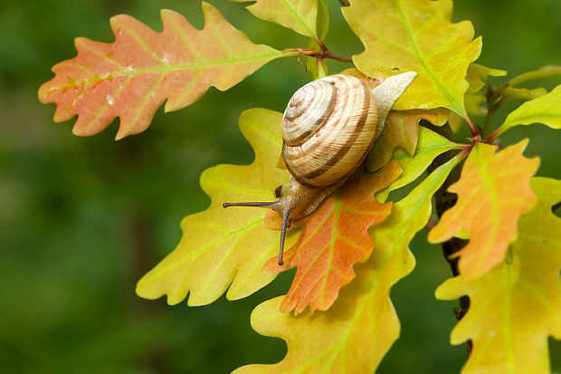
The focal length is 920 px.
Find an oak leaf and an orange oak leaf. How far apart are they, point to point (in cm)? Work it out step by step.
Oak leaf: pixel (227, 230), depth ≈ 17.7 cm
Orange oak leaf: pixel (335, 242), depth ≈ 15.9 cm
Gap in the image plane ≈ 2.0 cm
Depth gap = 17.7 − 15.9 = 1.8 cm
Total distance = √(gap in the image plane² + depth gap²) = √(2.0² + 1.8²) = 2.7 cm
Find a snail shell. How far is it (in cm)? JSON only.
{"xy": [328, 129], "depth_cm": 17.3}
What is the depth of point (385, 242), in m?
0.156
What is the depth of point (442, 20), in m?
0.170
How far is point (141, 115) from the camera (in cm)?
18.2
